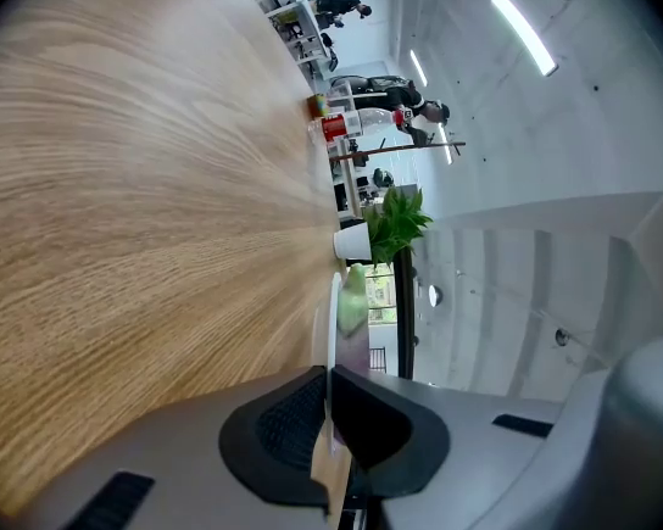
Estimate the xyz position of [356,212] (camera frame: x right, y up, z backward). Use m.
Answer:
(0.220, 0.464, -1.599)

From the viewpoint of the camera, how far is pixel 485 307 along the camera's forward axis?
134.49 inches

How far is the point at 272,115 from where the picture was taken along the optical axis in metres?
0.210

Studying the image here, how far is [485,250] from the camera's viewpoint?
10.960 ft

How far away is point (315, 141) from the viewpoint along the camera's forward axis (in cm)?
40.3

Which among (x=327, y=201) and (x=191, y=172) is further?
(x=327, y=201)

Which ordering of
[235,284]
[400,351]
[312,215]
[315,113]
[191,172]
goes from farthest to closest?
1. [400,351]
2. [315,113]
3. [312,215]
4. [235,284]
5. [191,172]

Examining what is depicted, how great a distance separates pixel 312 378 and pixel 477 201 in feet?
15.933

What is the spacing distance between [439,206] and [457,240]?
40.50 inches

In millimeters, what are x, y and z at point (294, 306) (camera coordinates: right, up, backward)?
(-46, -51, -219)

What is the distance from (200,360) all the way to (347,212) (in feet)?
5.128

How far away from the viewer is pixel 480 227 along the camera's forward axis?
3403 mm

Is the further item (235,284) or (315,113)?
(315,113)

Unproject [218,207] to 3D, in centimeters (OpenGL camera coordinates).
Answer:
(-8.1, 4.3, -11.9)

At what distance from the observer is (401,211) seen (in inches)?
16.87

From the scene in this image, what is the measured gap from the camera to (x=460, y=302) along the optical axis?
4421 mm

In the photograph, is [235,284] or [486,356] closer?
[235,284]

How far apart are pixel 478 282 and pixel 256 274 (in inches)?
195.98

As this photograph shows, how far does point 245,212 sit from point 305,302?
0.150 meters

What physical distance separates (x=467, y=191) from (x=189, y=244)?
16.829 ft

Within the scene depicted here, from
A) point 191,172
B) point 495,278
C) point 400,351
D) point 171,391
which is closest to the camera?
point 171,391

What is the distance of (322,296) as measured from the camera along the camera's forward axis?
335mm

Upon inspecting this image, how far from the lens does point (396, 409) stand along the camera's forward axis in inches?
2.23
